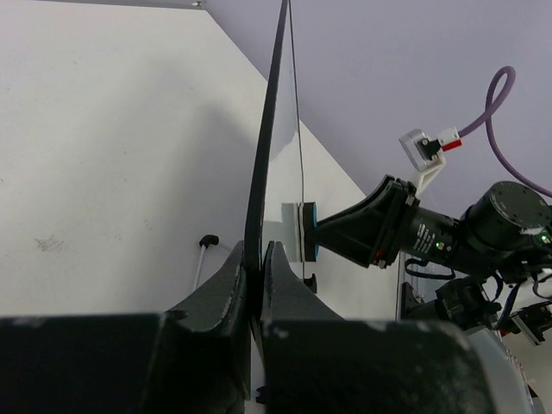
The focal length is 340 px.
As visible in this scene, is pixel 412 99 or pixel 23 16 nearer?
pixel 23 16

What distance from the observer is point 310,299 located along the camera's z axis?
86 mm

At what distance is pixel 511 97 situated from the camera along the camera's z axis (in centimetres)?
67.3

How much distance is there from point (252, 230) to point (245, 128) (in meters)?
0.494

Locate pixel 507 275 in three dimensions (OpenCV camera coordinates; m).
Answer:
(0.261, 0.072, 0.374)

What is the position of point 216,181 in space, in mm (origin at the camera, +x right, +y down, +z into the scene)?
(-78, -40, 460)

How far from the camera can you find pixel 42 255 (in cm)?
26.4

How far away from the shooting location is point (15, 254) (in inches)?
9.92

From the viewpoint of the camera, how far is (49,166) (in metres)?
0.306

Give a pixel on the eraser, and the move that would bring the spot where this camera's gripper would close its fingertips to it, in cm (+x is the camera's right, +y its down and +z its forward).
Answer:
(304,231), offset (4.0, 0.7, 25.3)

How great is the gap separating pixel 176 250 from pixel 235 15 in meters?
0.654

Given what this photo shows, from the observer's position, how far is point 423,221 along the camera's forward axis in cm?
36.4

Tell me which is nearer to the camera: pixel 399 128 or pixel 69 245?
pixel 69 245

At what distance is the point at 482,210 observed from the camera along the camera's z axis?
328 millimetres

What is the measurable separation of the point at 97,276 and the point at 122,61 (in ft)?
1.027

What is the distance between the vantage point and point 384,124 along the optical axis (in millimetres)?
782

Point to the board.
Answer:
(274, 129)

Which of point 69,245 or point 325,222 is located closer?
point 69,245

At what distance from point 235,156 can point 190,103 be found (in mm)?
105
